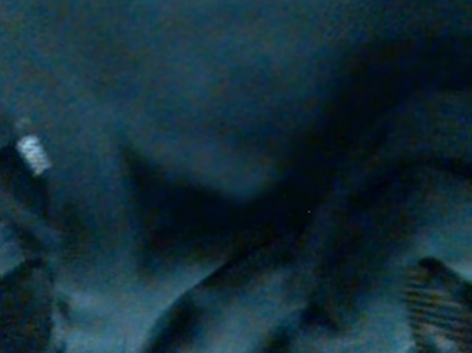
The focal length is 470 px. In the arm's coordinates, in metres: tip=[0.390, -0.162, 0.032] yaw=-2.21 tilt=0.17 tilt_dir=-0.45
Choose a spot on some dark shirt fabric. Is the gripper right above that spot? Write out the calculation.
Dark shirt fabric: at (334, 60)
Spot straight below the gripper: (233, 199)
Offset right in the image: about 0.026 m
Offset up in the image: about 0.039 m
Image right, in the arm's axes = (cos(yaw), sin(yaw)) = (cos(-2.21), sin(-2.21)) = (-0.597, -0.803)
Image up, in the arm's axes = (-sin(yaw), cos(yaw)) = (0.803, -0.597)
Move = offset right * image right + offset up * image up = 0.026 * (-0.597, -0.803) + 0.039 * (0.803, -0.597) = (0.016, -0.044) m
Goal = tip + move = (0.390, -0.162) + (0.016, -0.044) = (0.406, -0.206) m
Length of the move = sqrt(0.016^2 + (-0.044)^2) = 0.047 m
Lined up (within 0.02 m)? 0.047 >= 0.02, so no
